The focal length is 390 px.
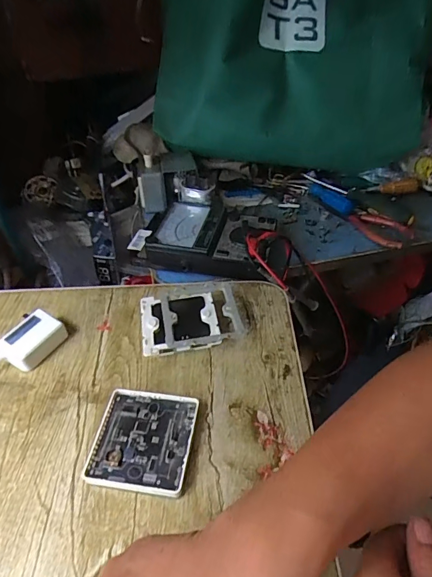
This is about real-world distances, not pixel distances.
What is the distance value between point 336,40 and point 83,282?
0.621m

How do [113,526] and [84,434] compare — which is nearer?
[113,526]

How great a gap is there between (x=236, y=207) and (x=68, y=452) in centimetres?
44.4

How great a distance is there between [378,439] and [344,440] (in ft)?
0.067

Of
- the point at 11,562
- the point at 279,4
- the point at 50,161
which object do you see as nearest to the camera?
the point at 11,562

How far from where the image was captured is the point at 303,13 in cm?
64.0

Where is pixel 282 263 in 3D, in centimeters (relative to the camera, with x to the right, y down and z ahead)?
(9.0, -3.4, 53.4)

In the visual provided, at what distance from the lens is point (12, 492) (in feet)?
1.116

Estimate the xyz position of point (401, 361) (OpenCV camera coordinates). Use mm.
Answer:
(136, 54, 288)

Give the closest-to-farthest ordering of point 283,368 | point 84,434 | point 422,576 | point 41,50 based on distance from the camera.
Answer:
point 422,576, point 84,434, point 283,368, point 41,50

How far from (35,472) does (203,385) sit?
17.1 cm

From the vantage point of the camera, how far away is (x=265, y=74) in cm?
70.0

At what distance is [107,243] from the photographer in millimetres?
834

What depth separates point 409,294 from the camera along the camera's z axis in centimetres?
91.9

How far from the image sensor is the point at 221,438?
0.365m

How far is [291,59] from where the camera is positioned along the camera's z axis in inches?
25.92

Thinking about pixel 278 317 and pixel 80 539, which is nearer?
pixel 80 539

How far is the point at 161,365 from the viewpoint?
1.403ft

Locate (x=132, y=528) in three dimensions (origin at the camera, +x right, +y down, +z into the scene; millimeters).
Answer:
(-67, 192, 314)

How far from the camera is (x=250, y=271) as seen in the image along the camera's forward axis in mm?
509

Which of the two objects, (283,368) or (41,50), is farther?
(41,50)

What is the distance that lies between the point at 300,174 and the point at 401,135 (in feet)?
1.059

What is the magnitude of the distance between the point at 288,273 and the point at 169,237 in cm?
17.4
